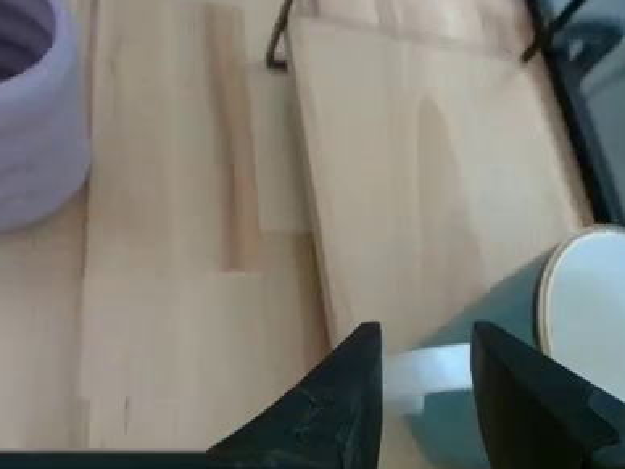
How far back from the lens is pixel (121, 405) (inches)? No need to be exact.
Maybe 10 in.
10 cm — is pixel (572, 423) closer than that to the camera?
Yes
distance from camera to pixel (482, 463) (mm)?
Around 228 mm.
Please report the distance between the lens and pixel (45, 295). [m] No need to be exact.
I'd estimate 0.28 m.
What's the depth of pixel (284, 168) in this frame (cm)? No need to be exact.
It's about 35 cm away.
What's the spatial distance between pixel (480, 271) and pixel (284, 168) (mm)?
Roughly 144 mm.
